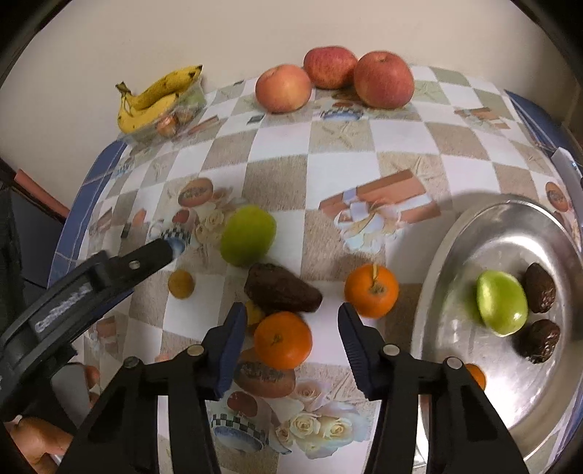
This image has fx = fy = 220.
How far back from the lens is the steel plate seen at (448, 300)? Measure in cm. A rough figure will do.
Roughly 13 cm from the viewpoint.
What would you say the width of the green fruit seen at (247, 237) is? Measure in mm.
Approximately 37 mm.
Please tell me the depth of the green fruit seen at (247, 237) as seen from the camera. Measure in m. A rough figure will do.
Somewhere near 0.16 m.
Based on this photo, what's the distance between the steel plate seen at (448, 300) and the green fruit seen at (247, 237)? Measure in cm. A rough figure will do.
I get 16 cm.
